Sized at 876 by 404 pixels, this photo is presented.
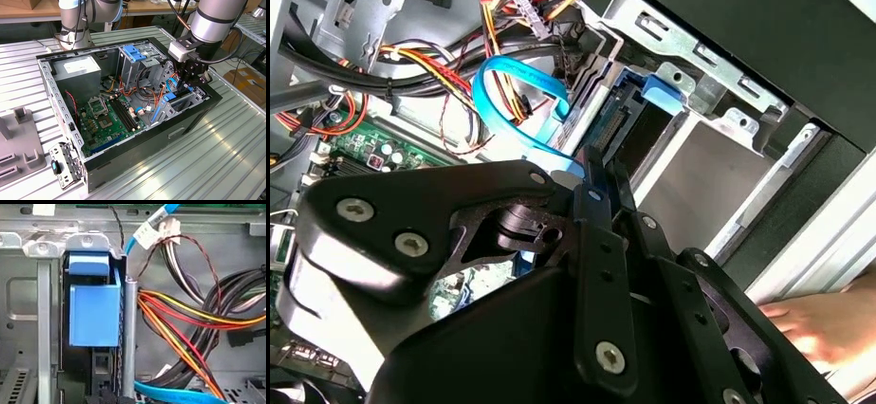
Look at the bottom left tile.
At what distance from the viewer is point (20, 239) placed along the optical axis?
148mm

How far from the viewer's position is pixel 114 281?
163 mm

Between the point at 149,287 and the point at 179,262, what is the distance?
38 mm

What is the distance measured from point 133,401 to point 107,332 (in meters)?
0.029

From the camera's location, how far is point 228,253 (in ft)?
1.042

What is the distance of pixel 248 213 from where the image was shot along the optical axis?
31.0cm

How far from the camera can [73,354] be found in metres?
0.168

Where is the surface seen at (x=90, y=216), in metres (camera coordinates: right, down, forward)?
(-0.033, -0.068, 0.292)

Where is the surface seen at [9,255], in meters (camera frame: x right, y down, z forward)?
(-0.101, -0.039, 0.300)

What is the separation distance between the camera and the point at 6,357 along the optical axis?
1.050 ft

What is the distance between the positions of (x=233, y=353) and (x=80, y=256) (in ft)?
0.751

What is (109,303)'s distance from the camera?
6.32 inches

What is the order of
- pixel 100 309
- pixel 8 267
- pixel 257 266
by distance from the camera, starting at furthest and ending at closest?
pixel 257 266 > pixel 8 267 > pixel 100 309

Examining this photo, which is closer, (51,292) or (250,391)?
(51,292)

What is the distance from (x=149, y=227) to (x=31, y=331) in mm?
140

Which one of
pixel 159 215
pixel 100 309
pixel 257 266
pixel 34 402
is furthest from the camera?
pixel 257 266

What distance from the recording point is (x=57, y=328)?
0.168 meters

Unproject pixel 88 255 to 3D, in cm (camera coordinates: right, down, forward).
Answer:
(-1.8, -2.0, 15.5)

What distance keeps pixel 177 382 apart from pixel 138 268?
0.095m

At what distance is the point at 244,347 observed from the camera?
34.6 cm

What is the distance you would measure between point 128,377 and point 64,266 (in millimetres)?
59

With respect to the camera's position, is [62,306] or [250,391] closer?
[62,306]
